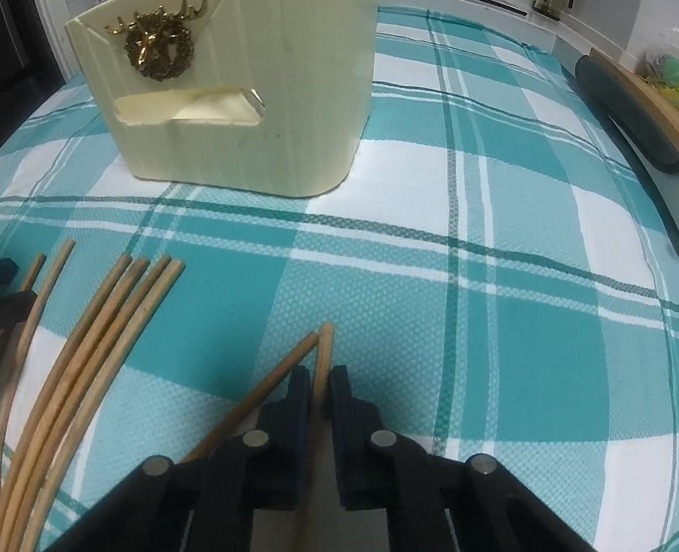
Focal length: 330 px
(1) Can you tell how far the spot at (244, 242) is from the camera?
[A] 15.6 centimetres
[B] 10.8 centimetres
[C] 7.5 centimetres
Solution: [A]
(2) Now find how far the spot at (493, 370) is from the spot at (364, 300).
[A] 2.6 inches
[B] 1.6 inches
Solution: [A]
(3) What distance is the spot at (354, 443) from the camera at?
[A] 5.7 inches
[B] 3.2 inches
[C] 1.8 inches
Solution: [B]
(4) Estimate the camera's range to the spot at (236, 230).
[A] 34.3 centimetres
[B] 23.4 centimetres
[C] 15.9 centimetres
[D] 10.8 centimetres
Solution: [C]
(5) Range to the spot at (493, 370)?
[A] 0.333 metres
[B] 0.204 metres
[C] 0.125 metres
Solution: [C]
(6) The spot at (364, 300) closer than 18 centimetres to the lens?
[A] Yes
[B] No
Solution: [A]
